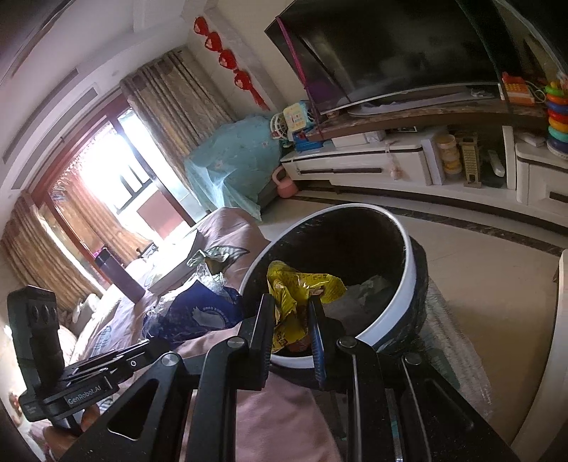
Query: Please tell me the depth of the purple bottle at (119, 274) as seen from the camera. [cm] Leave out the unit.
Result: 51
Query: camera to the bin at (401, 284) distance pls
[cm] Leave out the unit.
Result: 14
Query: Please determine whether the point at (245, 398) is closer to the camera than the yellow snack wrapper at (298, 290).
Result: Nope.
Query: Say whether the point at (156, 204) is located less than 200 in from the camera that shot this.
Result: Yep.
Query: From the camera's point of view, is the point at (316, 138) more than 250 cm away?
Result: Nope.
